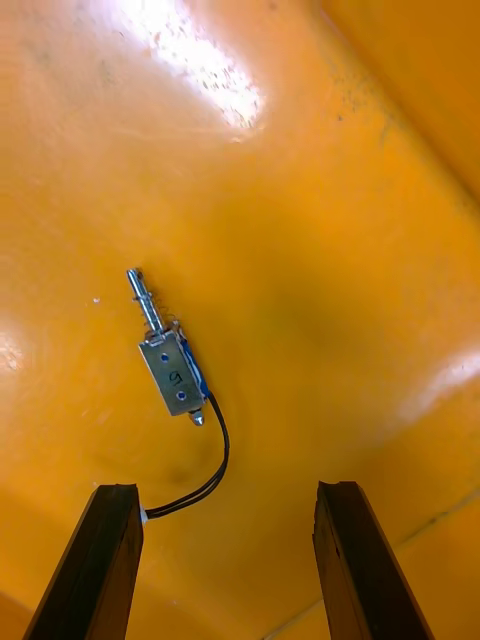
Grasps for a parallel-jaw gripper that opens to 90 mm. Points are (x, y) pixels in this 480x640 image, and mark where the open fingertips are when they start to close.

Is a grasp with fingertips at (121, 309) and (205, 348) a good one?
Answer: No

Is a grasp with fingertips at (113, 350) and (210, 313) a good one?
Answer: Yes

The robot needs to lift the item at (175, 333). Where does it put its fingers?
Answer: [[118, 355], [209, 319]]

